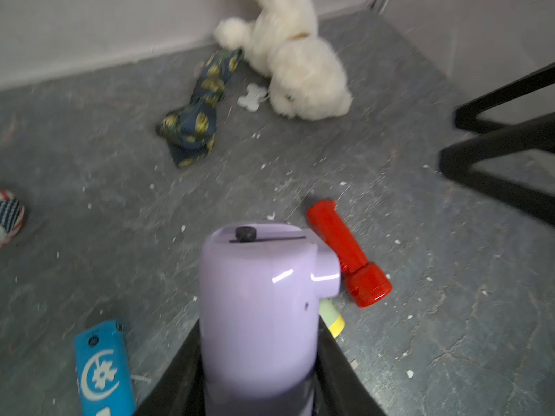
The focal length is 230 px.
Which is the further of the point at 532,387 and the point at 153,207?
the point at 532,387

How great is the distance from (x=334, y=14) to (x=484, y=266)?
561 mm

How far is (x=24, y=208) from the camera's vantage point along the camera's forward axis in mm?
246

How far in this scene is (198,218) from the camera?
29.0 cm

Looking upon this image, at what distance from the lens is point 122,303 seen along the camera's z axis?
9.37 inches

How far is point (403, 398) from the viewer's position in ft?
0.888

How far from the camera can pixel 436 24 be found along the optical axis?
0.567 metres

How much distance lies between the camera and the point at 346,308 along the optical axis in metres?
0.291

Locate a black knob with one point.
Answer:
(246, 233)

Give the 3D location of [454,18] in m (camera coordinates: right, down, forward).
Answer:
(0.398, -0.402, 0.542)

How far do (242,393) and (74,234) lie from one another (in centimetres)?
28.9

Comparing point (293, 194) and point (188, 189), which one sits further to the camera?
point (293, 194)

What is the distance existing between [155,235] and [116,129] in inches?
6.39

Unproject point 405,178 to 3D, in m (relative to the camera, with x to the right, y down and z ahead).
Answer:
(0.204, -0.045, 0.391)

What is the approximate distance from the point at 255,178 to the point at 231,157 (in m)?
0.046

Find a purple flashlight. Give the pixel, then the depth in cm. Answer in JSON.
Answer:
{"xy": [258, 305], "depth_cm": 6.2}

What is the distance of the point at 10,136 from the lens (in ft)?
0.890

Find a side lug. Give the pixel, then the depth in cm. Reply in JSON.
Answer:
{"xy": [326, 273], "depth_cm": 6.9}

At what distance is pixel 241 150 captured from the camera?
0.342 meters

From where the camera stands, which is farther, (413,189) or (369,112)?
(369,112)
